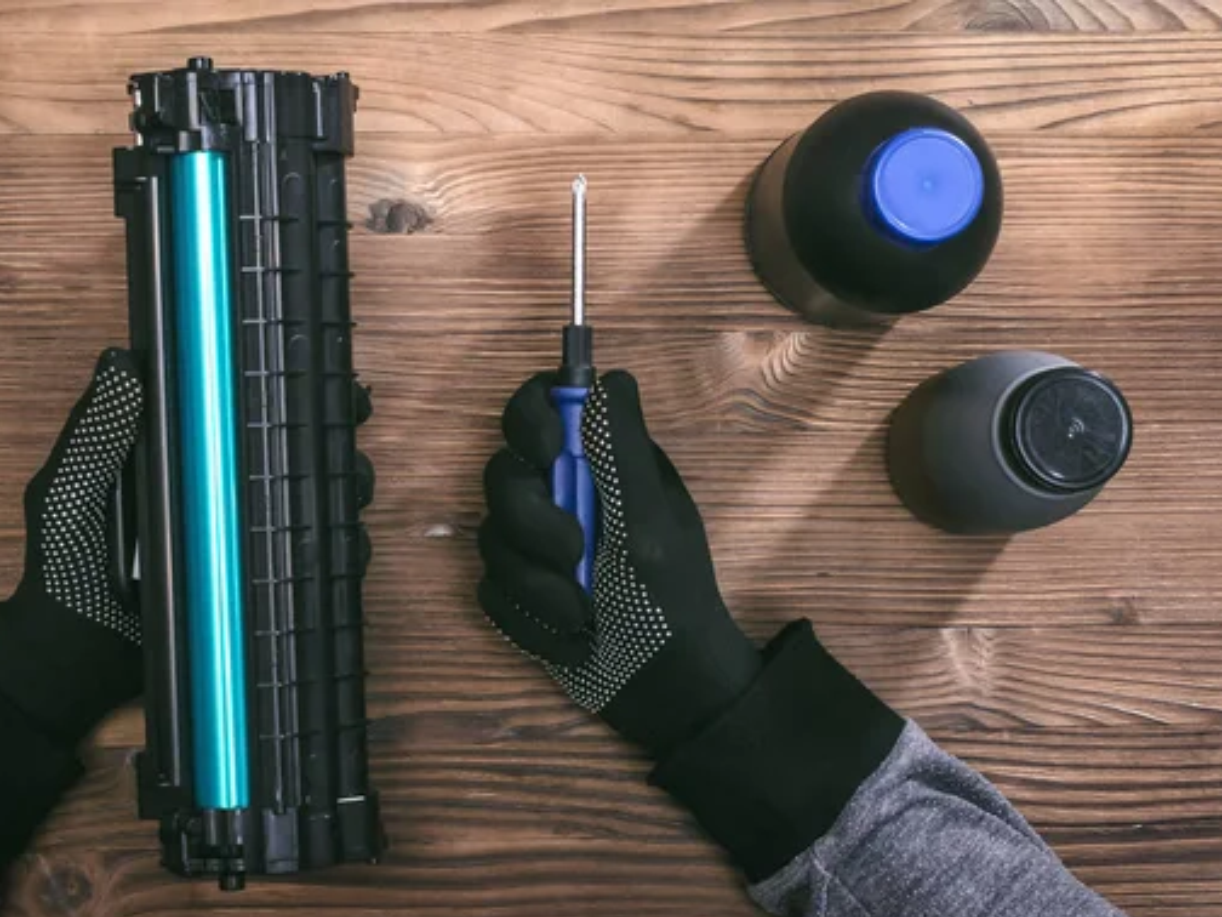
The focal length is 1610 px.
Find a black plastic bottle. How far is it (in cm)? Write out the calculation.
Pixel: (874, 212)
Endpoints: (755, 268), (992, 156)
Size in pixels = sqrt((992 - 755)^2 + (268 - 156)^2) = 262 px
Physical size ≈ 8.4 cm
Depth = focal length * physical size / size in pixels = 1610 * 8.4 / 262 = 51.6 cm
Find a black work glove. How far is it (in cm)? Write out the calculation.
Pixel: (71, 573)
Endpoints: (47, 728), (110, 350)
Size in pixels = sqrt((110 - 47)^2 + (728 - 350)^2) = 383 px
Physical size ≈ 13.6 cm
Depth = focal length * physical size / size in pixels = 1610 * 13.6 / 383 = 57.2 cm
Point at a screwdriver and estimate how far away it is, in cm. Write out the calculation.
Pixel: (575, 399)
Endpoints: (580, 175), (580, 583)
Size in pixels = 583 - 175 = 408 px
Physical size ≈ 14.4 cm
Depth = focal length * physical size / size in pixels = 1610 * 14.4 / 408 = 56.8 cm
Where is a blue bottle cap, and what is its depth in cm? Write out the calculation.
Pixel: (924, 185)
Endpoints: (871, 217), (973, 156)
Size in pixels = sqrt((973 - 871)^2 + (217 - 156)^2) = 119 px
Physical size ≈ 3.7 cm
Depth = focal length * physical size / size in pixels = 1610 * 3.7 / 119 = 50.1 cm
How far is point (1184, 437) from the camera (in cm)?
61.1
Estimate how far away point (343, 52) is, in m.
0.59
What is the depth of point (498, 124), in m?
0.60
